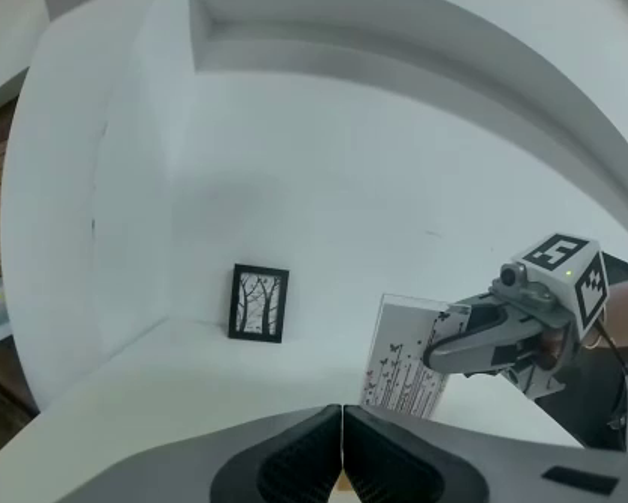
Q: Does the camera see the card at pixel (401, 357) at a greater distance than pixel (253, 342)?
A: Nope.
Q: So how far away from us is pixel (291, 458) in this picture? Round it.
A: 6 cm.
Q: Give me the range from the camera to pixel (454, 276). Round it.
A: 47 cm.
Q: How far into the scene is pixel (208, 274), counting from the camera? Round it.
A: 47 cm.
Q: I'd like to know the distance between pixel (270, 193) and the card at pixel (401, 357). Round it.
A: 40 cm.
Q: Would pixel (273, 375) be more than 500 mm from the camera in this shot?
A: Nope.
